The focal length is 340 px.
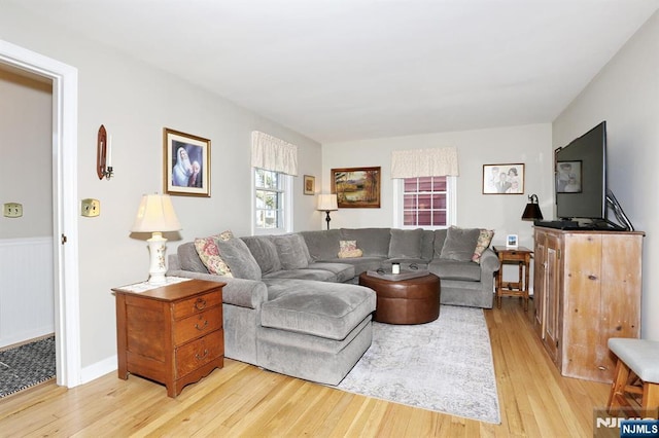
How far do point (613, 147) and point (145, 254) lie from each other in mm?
4055

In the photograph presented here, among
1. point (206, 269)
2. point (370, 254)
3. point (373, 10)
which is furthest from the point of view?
point (370, 254)

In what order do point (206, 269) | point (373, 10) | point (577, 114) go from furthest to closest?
point (577, 114) > point (206, 269) > point (373, 10)

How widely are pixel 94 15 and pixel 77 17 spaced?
0.41 feet

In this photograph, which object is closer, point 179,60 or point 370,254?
point 179,60

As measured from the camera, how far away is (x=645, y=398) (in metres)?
1.67

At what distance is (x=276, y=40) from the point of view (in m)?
2.46

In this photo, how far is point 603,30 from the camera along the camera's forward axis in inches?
92.5

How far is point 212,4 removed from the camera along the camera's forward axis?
2.04m

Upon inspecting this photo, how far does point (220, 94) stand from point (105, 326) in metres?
2.46

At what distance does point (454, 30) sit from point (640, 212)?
1841 millimetres

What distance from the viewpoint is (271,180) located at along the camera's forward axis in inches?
191

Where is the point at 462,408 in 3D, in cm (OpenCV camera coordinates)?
(81, 115, 204)

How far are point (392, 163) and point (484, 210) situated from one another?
1612 mm

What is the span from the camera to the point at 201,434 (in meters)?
1.82

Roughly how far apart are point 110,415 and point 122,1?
2472 millimetres

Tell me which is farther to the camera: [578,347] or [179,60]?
[179,60]

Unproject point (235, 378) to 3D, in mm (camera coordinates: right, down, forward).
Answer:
(-686, 1165, 2447)

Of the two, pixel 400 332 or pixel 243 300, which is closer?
pixel 243 300

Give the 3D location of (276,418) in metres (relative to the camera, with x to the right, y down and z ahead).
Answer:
(-0.31, 1.17, 1.96)

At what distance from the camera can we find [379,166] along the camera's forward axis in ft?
19.1

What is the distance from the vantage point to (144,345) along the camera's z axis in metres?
2.31

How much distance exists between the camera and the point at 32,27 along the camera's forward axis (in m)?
2.12
